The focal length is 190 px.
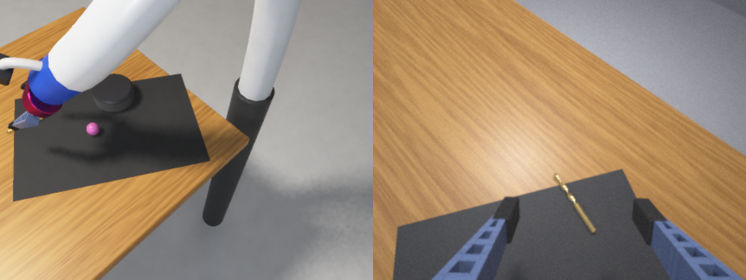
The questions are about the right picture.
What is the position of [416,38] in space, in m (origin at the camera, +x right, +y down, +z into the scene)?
(-0.229, -0.163, 0.301)

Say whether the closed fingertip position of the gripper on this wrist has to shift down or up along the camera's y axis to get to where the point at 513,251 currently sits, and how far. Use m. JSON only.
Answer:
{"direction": "down", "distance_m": 0.060}

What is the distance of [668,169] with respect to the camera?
250 mm

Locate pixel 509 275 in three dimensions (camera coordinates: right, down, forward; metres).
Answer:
(-0.043, 0.117, 0.163)

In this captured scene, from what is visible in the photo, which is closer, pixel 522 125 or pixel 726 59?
pixel 522 125

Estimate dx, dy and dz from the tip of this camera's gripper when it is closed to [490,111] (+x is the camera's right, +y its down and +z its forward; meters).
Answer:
(-0.103, -0.081, 0.135)

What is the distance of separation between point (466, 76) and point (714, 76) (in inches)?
94.32

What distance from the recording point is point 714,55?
6.929ft

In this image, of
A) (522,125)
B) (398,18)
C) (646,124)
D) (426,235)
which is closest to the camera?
(426,235)

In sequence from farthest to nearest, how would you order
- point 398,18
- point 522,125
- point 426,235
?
point 398,18 → point 522,125 → point 426,235

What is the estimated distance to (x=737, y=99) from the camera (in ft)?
5.71

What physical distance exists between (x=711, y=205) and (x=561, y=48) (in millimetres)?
335

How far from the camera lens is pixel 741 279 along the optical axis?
0.205 ft

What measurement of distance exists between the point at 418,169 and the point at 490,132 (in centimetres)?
8.2

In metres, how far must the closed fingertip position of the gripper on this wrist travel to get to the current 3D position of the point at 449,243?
0.13

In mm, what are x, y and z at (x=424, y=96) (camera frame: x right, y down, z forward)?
(-177, -57, 246)

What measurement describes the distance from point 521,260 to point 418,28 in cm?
38.7

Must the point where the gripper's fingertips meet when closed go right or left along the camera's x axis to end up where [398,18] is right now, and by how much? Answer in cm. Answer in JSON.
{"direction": "left", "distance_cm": 28.4}

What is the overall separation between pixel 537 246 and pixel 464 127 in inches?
6.30

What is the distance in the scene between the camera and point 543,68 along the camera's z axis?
0.32 m

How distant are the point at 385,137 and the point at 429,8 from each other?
284 millimetres

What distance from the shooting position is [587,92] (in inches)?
11.91

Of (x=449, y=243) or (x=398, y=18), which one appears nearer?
(x=449, y=243)

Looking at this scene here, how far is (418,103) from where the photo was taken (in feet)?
0.78

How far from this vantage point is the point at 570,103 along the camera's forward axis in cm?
28.3

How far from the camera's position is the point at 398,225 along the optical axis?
0.556ft

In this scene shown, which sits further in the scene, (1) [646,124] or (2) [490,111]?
(1) [646,124]
